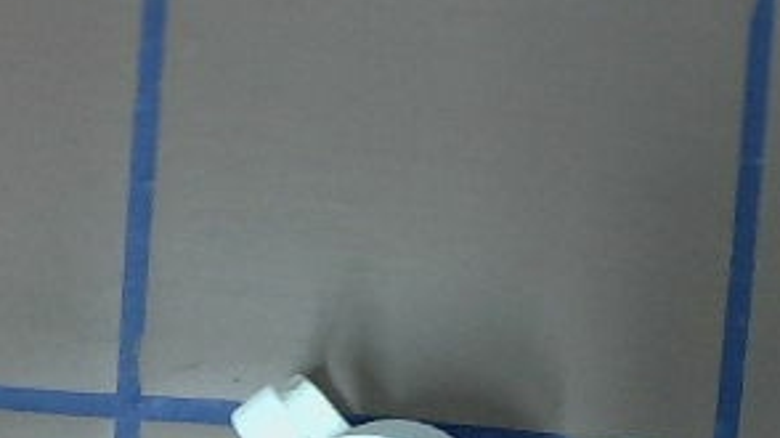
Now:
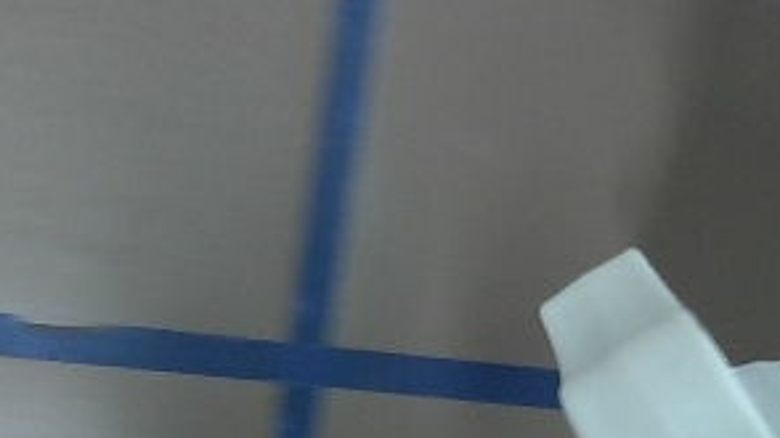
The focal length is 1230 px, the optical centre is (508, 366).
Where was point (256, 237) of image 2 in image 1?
[691, 389]
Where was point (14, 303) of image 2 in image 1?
[558, 429]
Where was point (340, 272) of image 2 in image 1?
[738, 408]
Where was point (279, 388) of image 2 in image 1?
out of view
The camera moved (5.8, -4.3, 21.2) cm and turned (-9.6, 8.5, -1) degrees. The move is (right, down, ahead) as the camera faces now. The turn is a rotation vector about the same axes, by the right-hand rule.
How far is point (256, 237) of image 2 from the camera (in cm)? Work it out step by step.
In image 1: (691, 389)
Lens distortion: small
With the camera's turn undone = (691, 389) rotated by (9.6, -8.5, 1) degrees = (509, 184)
Parallax in x = 509 - 256 = 253 px
Pixels from centre = 509 - 508 = 1 px
Depth = (focal length * move right - pixels from centre * move ahead) / parallax = (1230 * 5.8 - 1 * 21.2) / 253 = (7134 - 21.2) / 253 = 7112.8 / 253 = 28.1 cm
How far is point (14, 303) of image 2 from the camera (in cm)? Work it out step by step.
In image 1: (558, 429)
Lens distortion: small
With the camera's turn undone = (558, 429) rotated by (9.6, -8.5, 1) degrees = (375, 221)
Parallax in x = 375 - 14 = 361 px
Pixels from centre = 375 - 508 = -133 px
Depth = (focal length * move right - pixels from centre * move ahead) / parallax = (1230 * 5.8 - (-133) * 21.2) / 361 = (7134 - (-2819.6)) / 361 = 9953.6 / 361 = 27.6 cm
